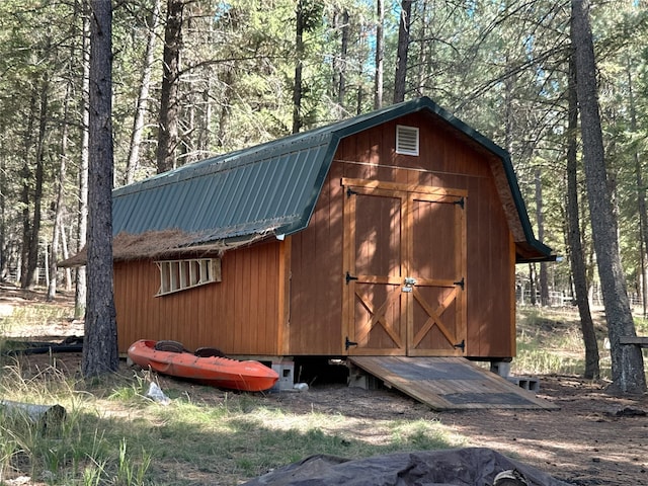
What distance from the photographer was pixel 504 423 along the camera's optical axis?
9219mm

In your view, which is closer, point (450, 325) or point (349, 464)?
point (349, 464)

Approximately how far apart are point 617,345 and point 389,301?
3786mm

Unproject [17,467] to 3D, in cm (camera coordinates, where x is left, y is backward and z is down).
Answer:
(217, -579, 159)

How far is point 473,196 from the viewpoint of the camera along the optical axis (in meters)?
12.6

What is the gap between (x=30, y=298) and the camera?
2731cm

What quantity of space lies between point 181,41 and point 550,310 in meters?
18.8

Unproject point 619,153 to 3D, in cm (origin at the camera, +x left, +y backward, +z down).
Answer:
(-705, -1950, -214)

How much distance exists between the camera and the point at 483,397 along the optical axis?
410 inches

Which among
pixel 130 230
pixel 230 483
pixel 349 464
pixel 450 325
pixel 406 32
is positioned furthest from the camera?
pixel 406 32

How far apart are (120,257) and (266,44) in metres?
6.59

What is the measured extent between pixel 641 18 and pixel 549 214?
2316cm

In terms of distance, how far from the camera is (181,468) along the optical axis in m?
6.16

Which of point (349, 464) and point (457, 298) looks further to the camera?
point (457, 298)

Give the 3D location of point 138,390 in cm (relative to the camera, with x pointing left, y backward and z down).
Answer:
(211, -926, 167)

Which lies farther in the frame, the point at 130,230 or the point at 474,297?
the point at 130,230

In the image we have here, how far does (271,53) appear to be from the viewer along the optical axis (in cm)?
1808

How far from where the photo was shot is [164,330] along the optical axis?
1381 cm

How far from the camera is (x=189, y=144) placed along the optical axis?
969 inches

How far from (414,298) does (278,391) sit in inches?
101

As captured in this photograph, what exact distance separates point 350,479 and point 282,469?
2.23ft

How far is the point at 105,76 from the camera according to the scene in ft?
33.7

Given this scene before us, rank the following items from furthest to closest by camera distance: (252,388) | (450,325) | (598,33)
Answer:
(598,33) → (450,325) → (252,388)
